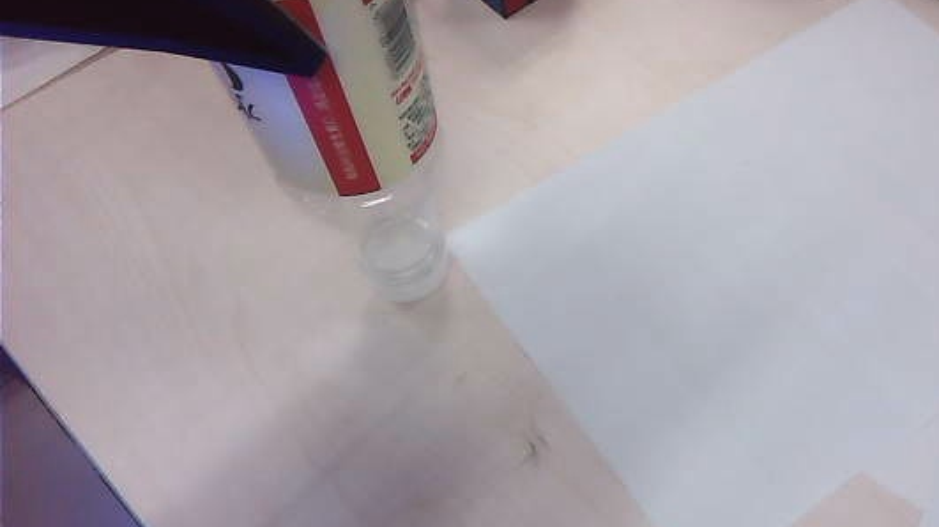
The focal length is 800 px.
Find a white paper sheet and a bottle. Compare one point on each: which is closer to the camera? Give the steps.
White paper sheet: at (745, 292), depth ≈ 38.2 cm
Bottle: at (347, 133), depth ≈ 25.2 cm
Compare the depths: 25.2 < 38.2
Answer: bottle
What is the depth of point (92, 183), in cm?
43.7
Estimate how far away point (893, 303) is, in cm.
37.5
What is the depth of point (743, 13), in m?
0.473
